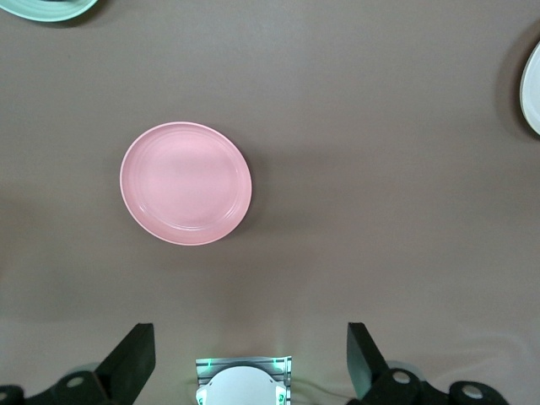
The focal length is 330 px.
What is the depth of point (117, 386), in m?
0.116
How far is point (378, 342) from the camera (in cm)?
66.5
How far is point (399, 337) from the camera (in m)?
0.663
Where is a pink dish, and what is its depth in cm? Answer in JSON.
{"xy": [186, 179], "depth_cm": 51.3}
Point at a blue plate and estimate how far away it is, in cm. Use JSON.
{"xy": [51, 14], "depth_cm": 41.6}
